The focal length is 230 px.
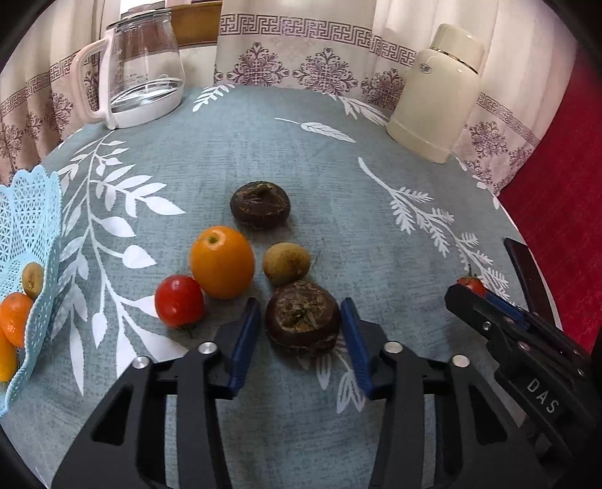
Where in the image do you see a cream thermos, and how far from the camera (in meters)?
(440, 94), 0.237 meters

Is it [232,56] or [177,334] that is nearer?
[177,334]

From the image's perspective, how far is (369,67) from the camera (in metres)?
0.400

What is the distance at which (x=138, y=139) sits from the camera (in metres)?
0.217

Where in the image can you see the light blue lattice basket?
[34,211]

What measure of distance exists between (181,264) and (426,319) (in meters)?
0.169

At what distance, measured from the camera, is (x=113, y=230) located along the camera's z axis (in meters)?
0.138

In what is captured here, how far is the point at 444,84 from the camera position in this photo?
22.3cm

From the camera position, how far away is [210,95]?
0.324 metres

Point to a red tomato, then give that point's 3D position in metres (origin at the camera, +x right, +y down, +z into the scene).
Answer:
(180, 300), at (-0.058, 0.026, 0.101)

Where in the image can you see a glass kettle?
(139,64)

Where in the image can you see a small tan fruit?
(32, 280)

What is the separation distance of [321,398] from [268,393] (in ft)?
0.091

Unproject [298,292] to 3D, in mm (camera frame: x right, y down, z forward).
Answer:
(0, 23, 117)

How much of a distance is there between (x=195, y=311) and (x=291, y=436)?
81 millimetres

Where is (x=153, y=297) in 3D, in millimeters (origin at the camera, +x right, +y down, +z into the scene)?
(-87, 31, 117)

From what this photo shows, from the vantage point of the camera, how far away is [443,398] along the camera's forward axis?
0.180 ft

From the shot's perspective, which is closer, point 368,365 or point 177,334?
point 368,365

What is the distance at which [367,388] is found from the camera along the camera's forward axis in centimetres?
6.5

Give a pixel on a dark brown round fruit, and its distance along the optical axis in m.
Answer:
[301,329], 0.103 m

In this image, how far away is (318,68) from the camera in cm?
40.5

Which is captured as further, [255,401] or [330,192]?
[330,192]

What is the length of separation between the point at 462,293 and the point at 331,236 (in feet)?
0.331
